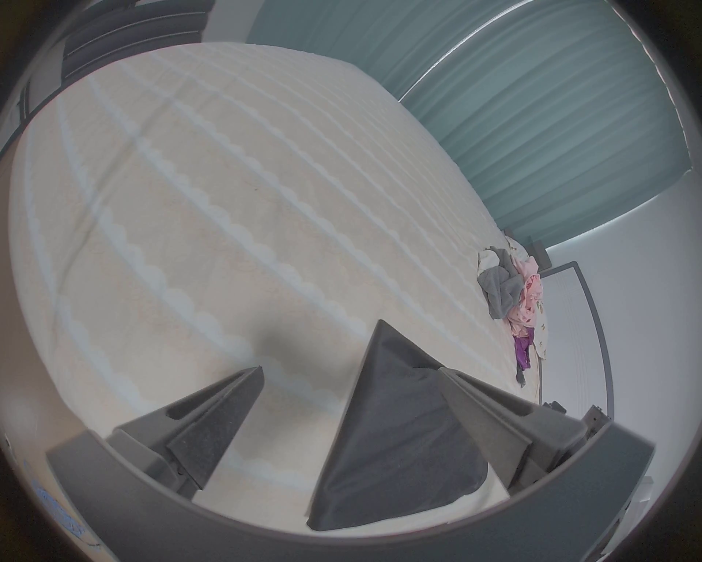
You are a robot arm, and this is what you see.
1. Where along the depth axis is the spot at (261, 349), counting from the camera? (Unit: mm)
around 138 millimeters
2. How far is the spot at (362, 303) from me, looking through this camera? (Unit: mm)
around 209 millimeters
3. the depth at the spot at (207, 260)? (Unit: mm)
around 134 millimeters
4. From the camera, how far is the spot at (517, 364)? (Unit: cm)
around 50.4 centimeters
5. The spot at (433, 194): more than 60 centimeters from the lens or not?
no
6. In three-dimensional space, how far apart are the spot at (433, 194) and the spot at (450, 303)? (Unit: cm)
around 30.7 centimeters
